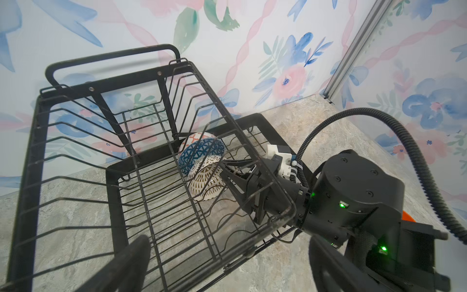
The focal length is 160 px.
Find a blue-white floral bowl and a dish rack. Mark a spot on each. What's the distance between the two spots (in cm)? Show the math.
Blue-white floral bowl: pixel (200, 148), depth ~ 34.7 cm
Dish rack: pixel (83, 213), depth ~ 36.2 cm
Gap across the image ~ 29.4 cm
Depth gap = 36.2 - 34.7 = 1.5 cm
Straight-line distance = sqrt(gap across the image**2 + depth gap**2) = sqrt(29.4**2 + 1.5**2) = 29.4 cm
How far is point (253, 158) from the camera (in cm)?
18.2
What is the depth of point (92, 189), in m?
0.39
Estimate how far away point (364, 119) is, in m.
0.62
